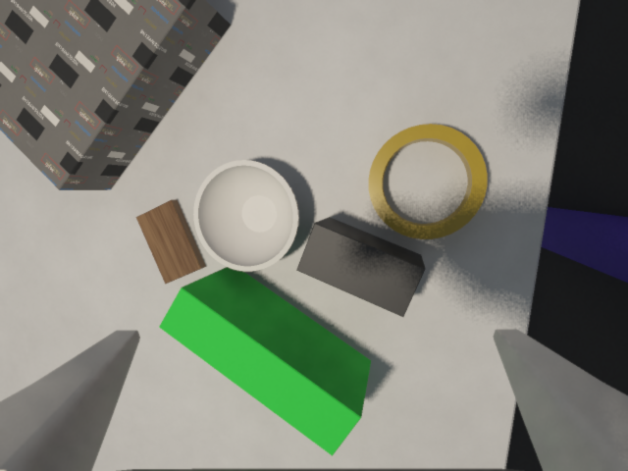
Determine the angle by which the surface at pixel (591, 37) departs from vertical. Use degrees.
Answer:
0
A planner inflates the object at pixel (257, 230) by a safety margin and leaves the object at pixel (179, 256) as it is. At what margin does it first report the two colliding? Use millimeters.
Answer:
37
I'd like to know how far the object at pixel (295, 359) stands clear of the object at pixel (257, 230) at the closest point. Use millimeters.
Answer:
11
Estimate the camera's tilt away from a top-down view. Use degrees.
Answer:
14
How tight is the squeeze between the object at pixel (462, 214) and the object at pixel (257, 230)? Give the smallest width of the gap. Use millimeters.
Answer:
65
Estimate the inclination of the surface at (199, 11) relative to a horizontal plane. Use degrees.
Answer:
90
